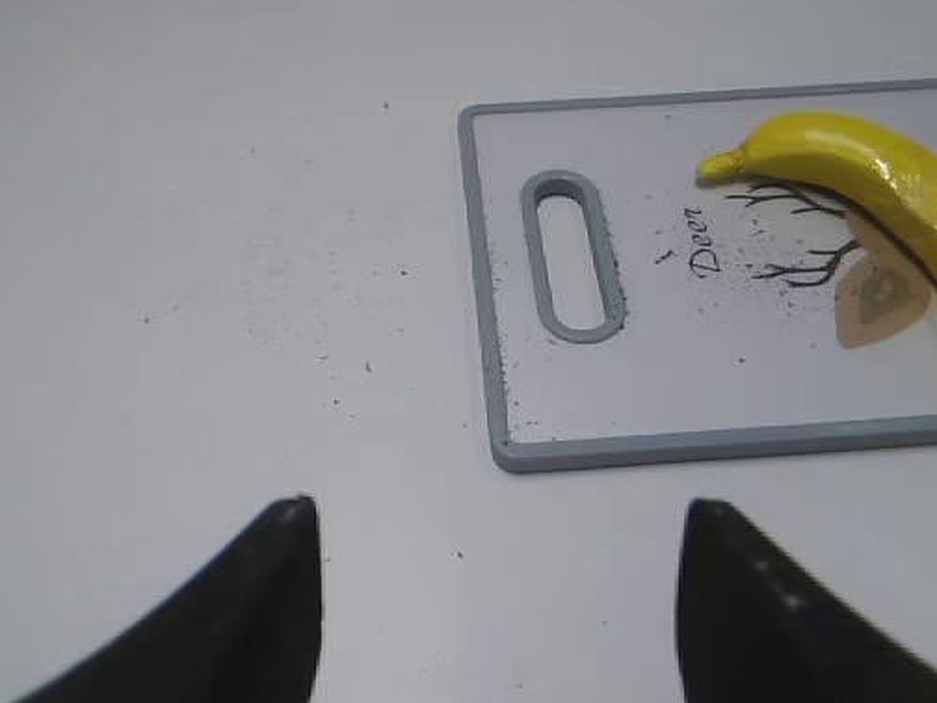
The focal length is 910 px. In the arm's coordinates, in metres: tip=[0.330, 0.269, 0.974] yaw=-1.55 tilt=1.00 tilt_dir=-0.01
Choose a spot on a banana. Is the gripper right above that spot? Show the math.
Banana: at (852, 157)
Where the gripper would land: below the picture
Offset right in the picture ≈ 0.181 m
Offset up in the picture ≈ 0.287 m
Picture right, in the arm's axes = (cos(yaw), sin(yaw)) = (cos(-1.55), sin(-1.55)) = (0.021, -1.000)
Picture up, in the arm's axes = (-sin(yaw), cos(yaw)) = (1.000, 0.021)
Move = offset right × picture right + offset up × picture up = 0.181 × (0.021, -1.000) + 0.287 × (1.000, 0.021) = (0.291, -0.175) m
New position = tip + move = (0.330, 0.269) + (0.291, -0.175) = (0.621, 0.094) m
Length of the move = √(0.291² + (-0.175)²) = 0.340 m
Lined up (within 0.02 m)? 0.340 ≥ 0.02, so no
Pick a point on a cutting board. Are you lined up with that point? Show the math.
Cutting board: at (711, 354)
Where the gripper would land: below the picture
Offset right in the picture ≈ 0.107 m
Offset up in the picture ≈ 0.190 m
Picture right, in the arm's axes = (cos(yaw), sin(yaw)) = (cos(-1.55), sin(-1.55)) = (0.021, -1.000)
Picture up, in the arm's axes = (-sin(yaw), cos(yaw)) = (1.000, 0.021)
Move = offset right × picture right + offset up × picture up = 0.107 × (0.021, -1.000) + 0.190 × (1.000, 0.021) = (0.192, -0.103) m
New position = tip + move = (0.330, 0.269) + (0.192, -0.103) = (0.522, 0.166) m
Length of the move = √(0.192² + (-0.103)²) = 0.218 m
Lined up (within 0.02 m)? 0.218 ≥ 0.02, so no
